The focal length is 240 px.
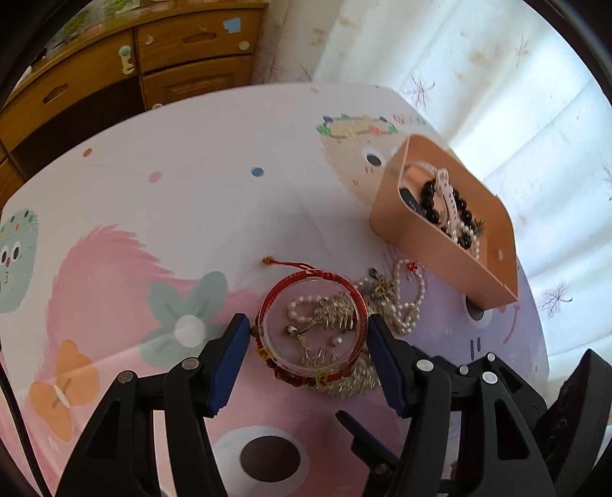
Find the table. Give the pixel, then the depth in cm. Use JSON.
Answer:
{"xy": [214, 214], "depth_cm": 16.5}

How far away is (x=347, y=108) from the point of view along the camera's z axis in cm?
26.4

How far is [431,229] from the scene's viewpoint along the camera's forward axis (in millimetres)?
160

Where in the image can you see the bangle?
[310,333]

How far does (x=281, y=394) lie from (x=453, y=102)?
0.444 m

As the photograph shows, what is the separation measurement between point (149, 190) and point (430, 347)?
0.271 m

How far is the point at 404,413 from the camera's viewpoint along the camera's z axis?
6.0cm

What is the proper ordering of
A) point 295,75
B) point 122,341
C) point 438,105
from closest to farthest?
point 122,341
point 438,105
point 295,75

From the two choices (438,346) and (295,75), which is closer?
(438,346)

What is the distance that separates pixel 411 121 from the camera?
0.305m

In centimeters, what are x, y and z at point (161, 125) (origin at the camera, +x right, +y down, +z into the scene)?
(-14.8, -13.8, 18.1)

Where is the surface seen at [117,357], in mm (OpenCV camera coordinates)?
(-127, 66, 111)

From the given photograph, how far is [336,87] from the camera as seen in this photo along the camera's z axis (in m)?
0.282

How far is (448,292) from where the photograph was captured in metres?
0.200

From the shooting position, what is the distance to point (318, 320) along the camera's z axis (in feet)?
0.508

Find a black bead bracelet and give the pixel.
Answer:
(434, 203)

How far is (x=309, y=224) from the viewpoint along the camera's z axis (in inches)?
7.21

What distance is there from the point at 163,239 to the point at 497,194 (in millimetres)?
440

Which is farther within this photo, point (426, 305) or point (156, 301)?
point (426, 305)

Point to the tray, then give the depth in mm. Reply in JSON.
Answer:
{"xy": [432, 249], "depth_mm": 177}

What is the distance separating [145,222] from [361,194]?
18.7cm
